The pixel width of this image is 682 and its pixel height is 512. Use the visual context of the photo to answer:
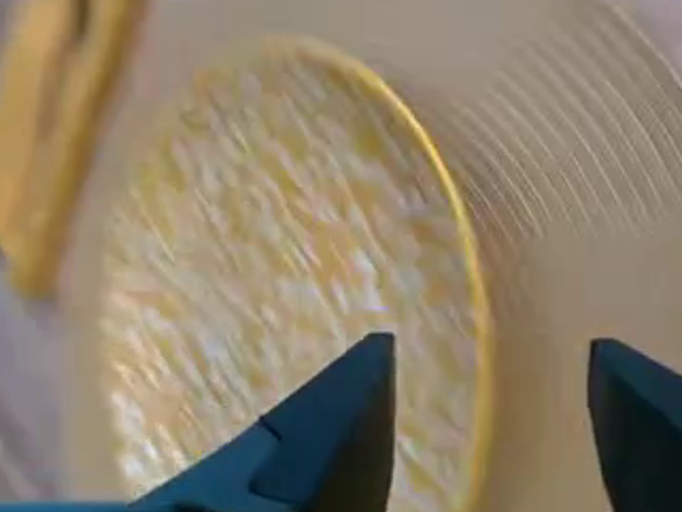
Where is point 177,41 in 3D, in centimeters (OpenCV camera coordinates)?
(-7.8, -10.4, 34.6)

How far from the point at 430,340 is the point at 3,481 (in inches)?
15.10

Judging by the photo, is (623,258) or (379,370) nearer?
(379,370)

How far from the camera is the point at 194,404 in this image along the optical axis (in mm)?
310

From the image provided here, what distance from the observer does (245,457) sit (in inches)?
2.65

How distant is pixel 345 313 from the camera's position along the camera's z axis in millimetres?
245

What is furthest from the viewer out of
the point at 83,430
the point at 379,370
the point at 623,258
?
the point at 83,430

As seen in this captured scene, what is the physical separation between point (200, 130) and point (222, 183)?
0.025 meters

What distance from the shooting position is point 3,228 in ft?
1.568

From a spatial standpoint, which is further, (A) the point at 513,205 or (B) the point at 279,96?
(B) the point at 279,96

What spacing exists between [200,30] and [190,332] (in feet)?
0.459

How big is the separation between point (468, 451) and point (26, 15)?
1.323 feet

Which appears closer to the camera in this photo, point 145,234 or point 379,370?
point 379,370

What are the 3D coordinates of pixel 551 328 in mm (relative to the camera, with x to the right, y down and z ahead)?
(61, 21, 194)

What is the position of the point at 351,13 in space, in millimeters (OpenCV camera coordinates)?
(5, -92, 261)

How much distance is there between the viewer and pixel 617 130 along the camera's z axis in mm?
184

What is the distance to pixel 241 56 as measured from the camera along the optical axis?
0.275 meters

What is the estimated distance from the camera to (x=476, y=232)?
215 millimetres

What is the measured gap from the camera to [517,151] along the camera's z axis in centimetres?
20.6

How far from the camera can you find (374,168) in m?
0.232

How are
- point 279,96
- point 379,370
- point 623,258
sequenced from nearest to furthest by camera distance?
point 379,370 → point 623,258 → point 279,96

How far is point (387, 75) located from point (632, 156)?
0.098m

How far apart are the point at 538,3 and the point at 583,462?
13.6 centimetres
